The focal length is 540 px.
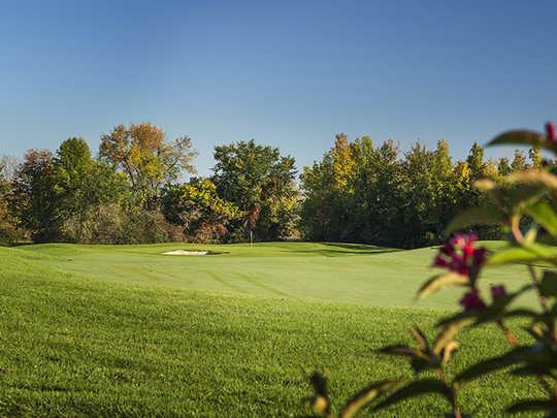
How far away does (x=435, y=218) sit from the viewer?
3080cm

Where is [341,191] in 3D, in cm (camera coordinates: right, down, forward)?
(416, -115, 3541)

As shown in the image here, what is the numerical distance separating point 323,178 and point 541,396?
34151 mm

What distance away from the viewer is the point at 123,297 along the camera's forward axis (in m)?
6.72

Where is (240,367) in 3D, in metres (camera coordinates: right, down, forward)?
(-0.29, 1.25, 4.27)

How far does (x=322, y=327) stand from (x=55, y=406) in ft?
9.23

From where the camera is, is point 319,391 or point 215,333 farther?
point 215,333

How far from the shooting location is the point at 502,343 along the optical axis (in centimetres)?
512

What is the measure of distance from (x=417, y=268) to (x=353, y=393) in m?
11.1

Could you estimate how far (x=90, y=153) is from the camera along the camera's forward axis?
38.2m

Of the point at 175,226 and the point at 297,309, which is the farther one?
the point at 175,226

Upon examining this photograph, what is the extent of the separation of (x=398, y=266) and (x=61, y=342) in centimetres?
1114

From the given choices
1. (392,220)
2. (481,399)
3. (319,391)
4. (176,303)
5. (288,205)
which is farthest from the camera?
(288,205)

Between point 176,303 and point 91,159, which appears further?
point 91,159

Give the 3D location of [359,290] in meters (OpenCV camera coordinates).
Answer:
(1.55, 1.56, 10.34)

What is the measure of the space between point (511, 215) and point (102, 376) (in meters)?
3.94

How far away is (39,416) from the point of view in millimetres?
3438

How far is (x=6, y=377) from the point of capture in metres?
4.10

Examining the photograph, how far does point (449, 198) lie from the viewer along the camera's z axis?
30063mm

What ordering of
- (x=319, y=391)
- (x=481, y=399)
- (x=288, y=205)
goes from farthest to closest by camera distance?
(x=288, y=205), (x=481, y=399), (x=319, y=391)

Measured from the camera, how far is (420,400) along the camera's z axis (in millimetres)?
3583

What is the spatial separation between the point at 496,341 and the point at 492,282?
6.12 meters

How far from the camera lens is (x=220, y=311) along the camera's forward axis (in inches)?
246
